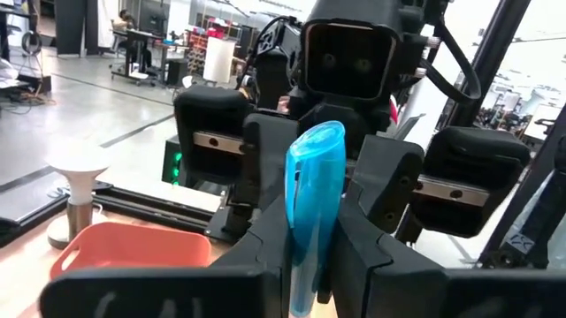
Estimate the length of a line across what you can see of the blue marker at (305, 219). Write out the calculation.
Real span ≈ 1.3 cm
Edge pixels: (287, 219), (335, 219)
Apparent span = 335 − 287 = 48 px
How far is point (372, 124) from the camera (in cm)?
17.2
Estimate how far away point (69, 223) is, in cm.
52.0
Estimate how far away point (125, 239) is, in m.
0.497
